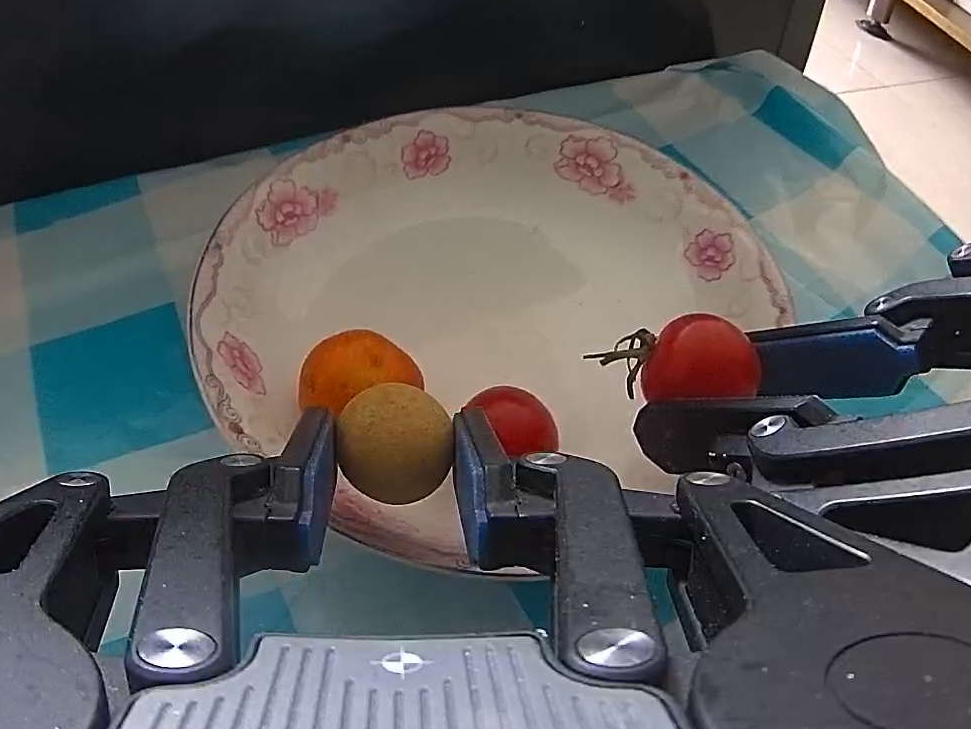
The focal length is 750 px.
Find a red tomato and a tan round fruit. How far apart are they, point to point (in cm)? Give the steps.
Red tomato: at (699, 357), depth ≈ 15.8 cm
Tan round fruit: at (394, 434), depth ≈ 13.9 cm
Difference across the image ≈ 7.0 cm
Depth difference = 15.8 - 13.9 = 1.9 cm
Distance = √(difference across the image² + depth difference²) = √(7.0² + 1.9²) = 7.3 cm
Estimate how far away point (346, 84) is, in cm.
29.8
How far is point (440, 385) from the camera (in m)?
0.217
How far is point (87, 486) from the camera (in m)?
0.093
